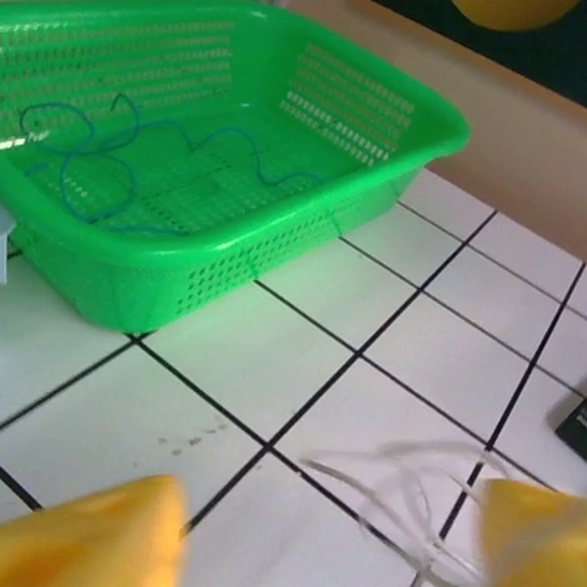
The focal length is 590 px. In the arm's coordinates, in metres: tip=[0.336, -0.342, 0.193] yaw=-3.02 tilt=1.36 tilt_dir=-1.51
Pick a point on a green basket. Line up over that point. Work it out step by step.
Green basket: at (170, 145)
Going straight down, the gripper lands: below the image
Gap right in the image ≈ -0.092 m
Gap up in the image ≈ 0.411 m
Image right, in the arm's axes = (cos(yaw), sin(yaw)) = (cos(-3.02), sin(-3.02)) = (-0.993, -0.121)
Image up, in the arm's axes = (-sin(yaw), cos(yaw)) = (0.121, -0.993)
Move = gap right · image right + gap up · image up = -0.092 · (-0.993, -0.121) + 0.411 · (0.121, -0.993) = (0.141, -0.397) m
Target = tip + move = (0.336, -0.342) + (0.141, -0.397) = (0.477, -0.739) m
Length of the move = √(0.141² + (-0.397)²) = 0.421 m
Lined up before the move (within 0.02 m)? 0.421 ≥ 0.02, so no
